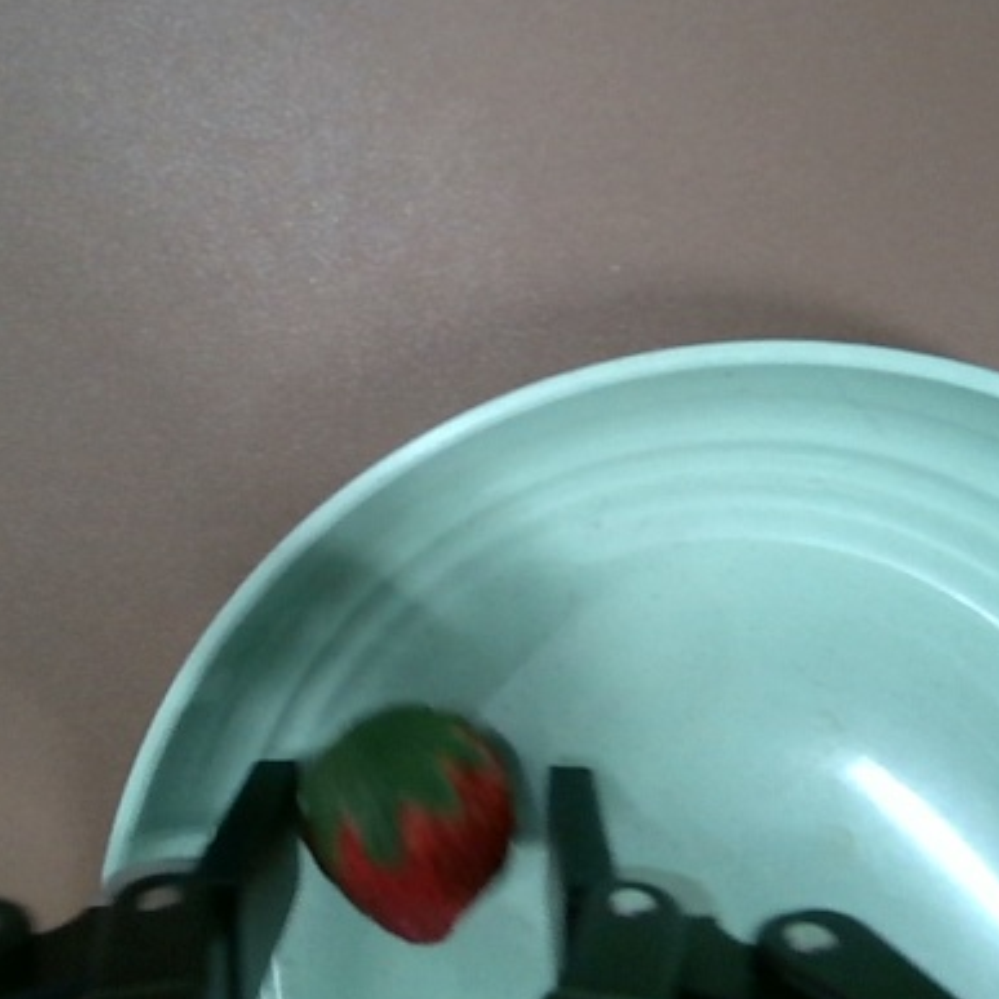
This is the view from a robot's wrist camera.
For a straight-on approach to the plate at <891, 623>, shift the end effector 8 centimeters to the right and 4 centimeters up.
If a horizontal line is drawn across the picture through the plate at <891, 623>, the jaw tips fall below it.
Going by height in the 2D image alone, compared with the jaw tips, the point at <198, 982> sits lower.
